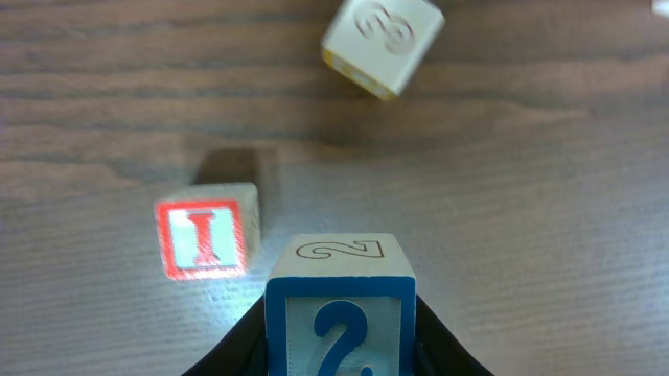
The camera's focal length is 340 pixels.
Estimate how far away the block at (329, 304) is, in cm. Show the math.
True size ≈ 3.2 cm
Opposite edges: (266, 304), (415, 304)
Size in the image = 415 - 266 = 149 px
Depth = focal length · true size / size in the image = 340 · 3.2 / 149 = 7.3 cm
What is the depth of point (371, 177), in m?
0.15
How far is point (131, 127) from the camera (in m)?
0.14
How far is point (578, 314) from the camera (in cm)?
16.4
